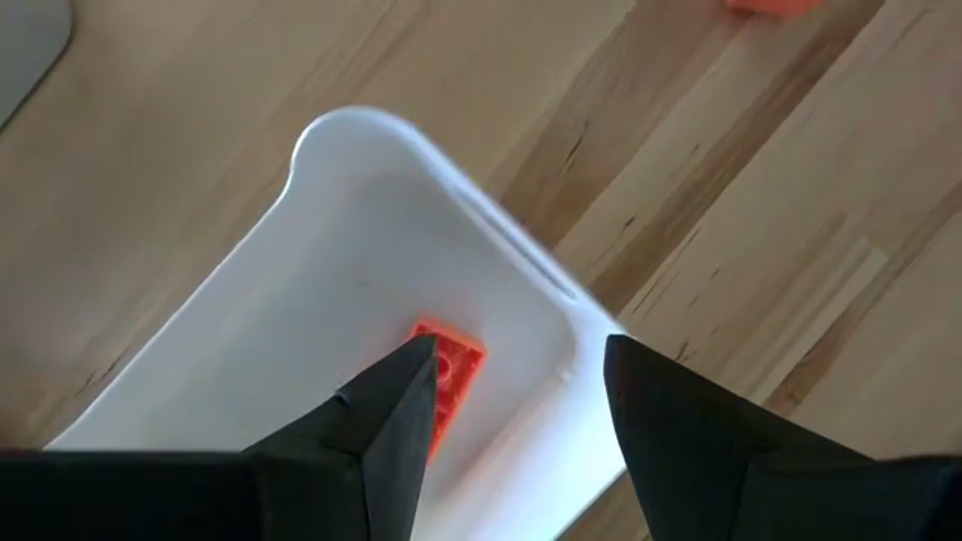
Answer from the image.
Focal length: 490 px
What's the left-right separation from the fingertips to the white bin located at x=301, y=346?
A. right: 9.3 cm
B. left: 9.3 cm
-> B. left: 9.3 cm
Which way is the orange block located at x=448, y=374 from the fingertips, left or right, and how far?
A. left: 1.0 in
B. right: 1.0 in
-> A. left: 1.0 in
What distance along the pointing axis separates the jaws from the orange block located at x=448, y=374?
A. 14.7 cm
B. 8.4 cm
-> B. 8.4 cm
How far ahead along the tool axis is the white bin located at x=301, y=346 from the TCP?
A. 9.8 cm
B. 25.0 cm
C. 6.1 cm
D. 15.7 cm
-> A. 9.8 cm
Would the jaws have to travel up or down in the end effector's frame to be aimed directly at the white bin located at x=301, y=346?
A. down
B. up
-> A. down
